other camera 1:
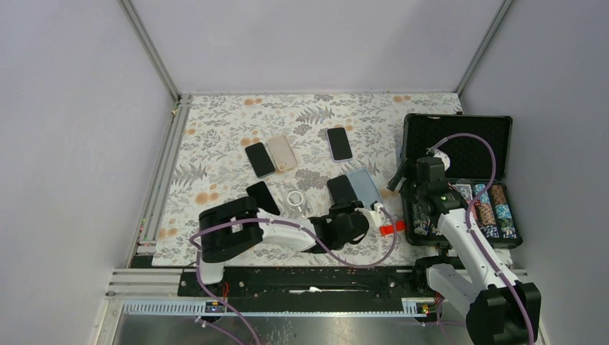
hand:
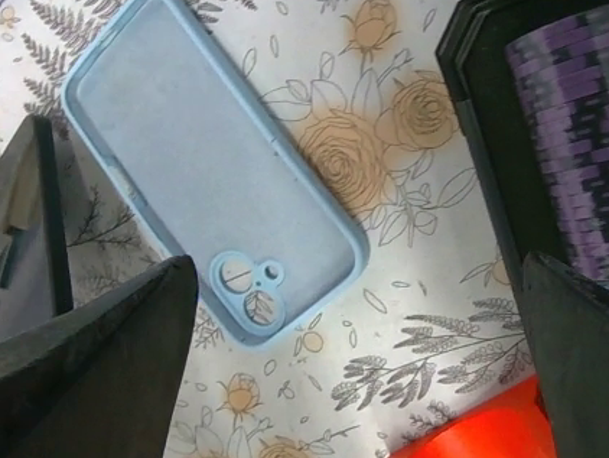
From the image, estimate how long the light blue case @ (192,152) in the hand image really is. Looks like 15.4 cm.
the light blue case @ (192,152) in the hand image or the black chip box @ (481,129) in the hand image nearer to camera I'd say the black chip box.
